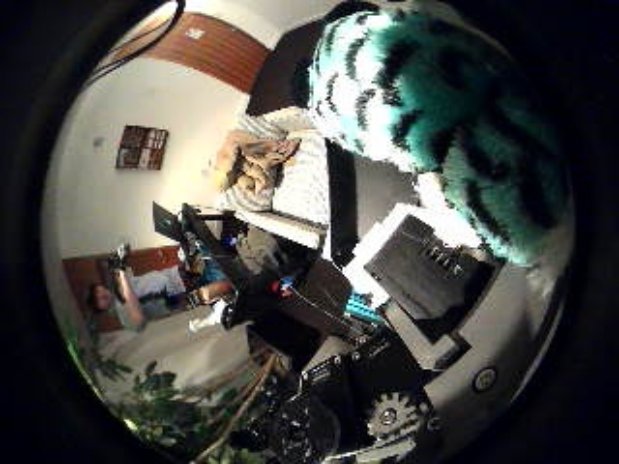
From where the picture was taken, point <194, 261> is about 90.3cm away.
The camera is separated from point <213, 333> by 155.3cm.
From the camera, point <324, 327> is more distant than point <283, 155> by 38.6cm.
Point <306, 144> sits 89.1cm from the camera.
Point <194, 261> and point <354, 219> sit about 112.6cm from each other.
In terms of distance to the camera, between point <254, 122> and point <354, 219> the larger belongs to point <254, 122>.
